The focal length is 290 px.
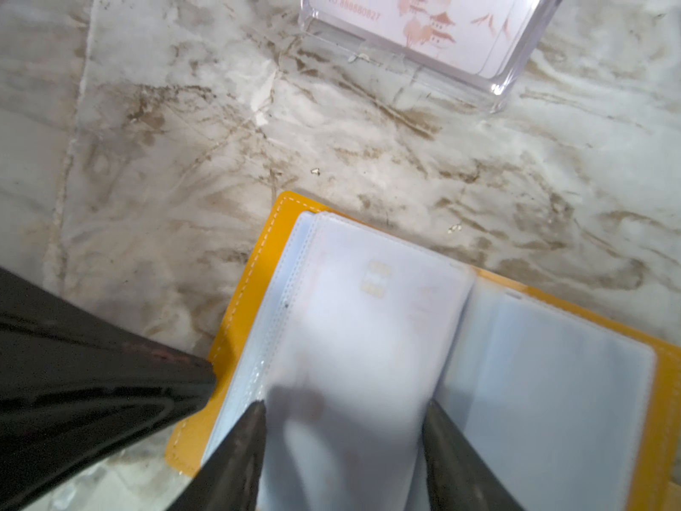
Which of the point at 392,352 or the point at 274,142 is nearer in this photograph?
the point at 392,352

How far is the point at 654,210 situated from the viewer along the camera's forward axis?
11.6 centimetres

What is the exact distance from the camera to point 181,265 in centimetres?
12.1

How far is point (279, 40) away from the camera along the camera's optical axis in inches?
5.61

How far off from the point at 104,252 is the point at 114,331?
2.36 inches

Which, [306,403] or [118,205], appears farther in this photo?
[118,205]

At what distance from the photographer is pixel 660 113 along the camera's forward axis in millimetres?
125

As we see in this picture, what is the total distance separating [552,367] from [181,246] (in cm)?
14.7

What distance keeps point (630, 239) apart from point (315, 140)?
13.7 cm

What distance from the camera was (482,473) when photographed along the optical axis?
0.065 metres

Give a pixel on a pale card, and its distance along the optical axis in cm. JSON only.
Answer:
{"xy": [377, 276], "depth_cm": 10.4}

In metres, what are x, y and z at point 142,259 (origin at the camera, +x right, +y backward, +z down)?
(-0.083, -0.122, 0.002)

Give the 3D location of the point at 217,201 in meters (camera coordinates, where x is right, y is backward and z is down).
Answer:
(-0.054, -0.126, -0.022)

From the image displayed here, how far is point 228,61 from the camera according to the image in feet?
0.464

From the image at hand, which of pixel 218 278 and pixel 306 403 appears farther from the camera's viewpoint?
pixel 218 278

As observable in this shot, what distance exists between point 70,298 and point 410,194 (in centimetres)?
14.7

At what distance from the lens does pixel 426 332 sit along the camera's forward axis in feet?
0.324

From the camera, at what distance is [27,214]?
0.129 meters
